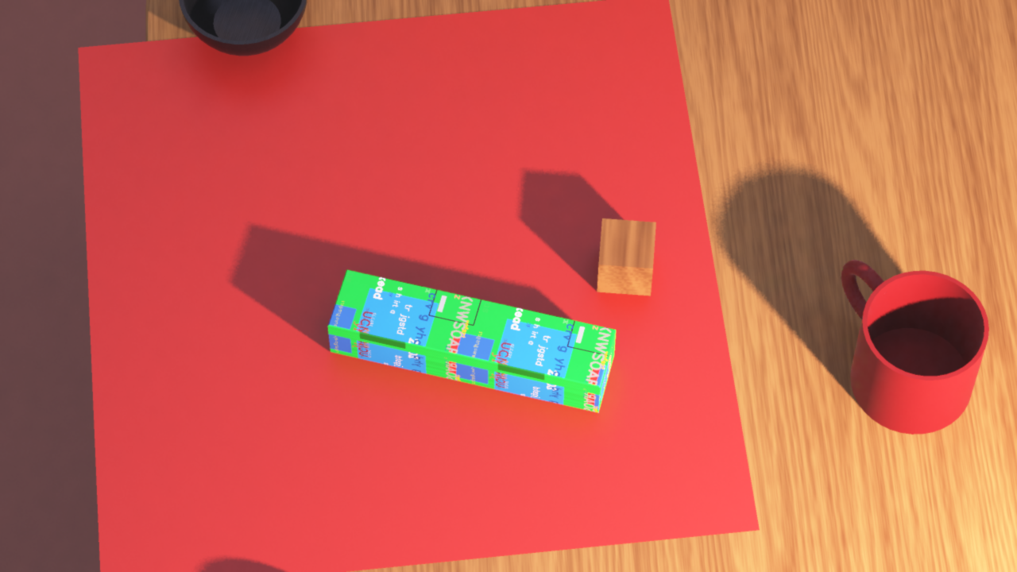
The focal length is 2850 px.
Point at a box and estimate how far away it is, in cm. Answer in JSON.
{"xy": [472, 340], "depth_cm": 187.2}
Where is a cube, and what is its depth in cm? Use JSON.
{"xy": [626, 257], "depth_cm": 190.4}
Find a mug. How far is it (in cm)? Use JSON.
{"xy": [914, 347], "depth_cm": 190.7}
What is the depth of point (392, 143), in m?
1.993
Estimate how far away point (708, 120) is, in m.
2.004
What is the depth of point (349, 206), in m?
1.967
